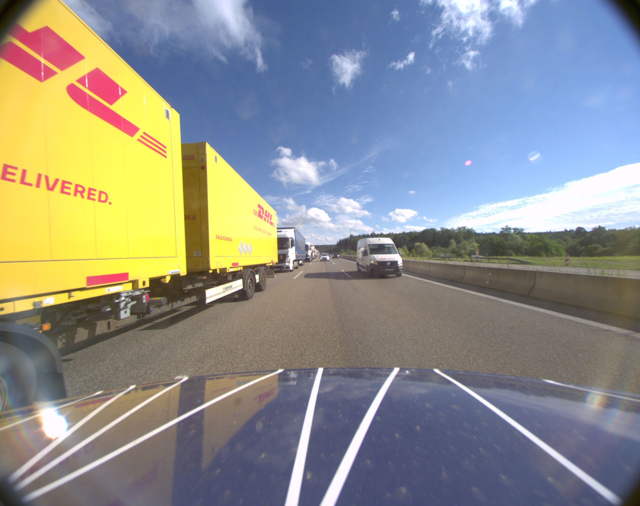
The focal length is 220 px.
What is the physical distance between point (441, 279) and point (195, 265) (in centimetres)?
1208

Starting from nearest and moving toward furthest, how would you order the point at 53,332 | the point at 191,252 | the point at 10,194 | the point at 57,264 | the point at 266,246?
1. the point at 10,194
2. the point at 57,264
3. the point at 53,332
4. the point at 191,252
5. the point at 266,246

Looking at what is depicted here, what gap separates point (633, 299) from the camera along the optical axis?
4.87 metres

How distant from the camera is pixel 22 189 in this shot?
6.17 feet

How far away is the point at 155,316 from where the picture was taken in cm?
352

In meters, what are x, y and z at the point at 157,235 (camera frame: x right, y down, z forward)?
(-2.48, -0.31, 3.40)

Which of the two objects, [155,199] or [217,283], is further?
[217,283]

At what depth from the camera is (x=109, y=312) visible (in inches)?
107

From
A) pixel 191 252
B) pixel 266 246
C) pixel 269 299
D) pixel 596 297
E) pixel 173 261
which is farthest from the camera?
pixel 266 246

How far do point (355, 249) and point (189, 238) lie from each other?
15.4 meters

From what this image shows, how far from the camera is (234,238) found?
6.51 m

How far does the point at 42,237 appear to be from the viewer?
2.00m

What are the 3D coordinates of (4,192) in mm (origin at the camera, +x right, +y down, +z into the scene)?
(-2485, -493, 1765)

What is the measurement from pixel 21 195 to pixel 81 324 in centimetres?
196

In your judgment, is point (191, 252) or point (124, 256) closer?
point (124, 256)

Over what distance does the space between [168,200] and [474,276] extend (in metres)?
11.4

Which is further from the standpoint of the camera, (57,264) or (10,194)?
(57,264)

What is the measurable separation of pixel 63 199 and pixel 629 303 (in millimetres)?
9778

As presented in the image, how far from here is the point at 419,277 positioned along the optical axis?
1400 cm

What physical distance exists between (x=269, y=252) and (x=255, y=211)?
2526mm

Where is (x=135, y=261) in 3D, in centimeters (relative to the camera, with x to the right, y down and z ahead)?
(-248, 7, 300)

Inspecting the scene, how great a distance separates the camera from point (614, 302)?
5.18 metres

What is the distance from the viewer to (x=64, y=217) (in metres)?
2.19
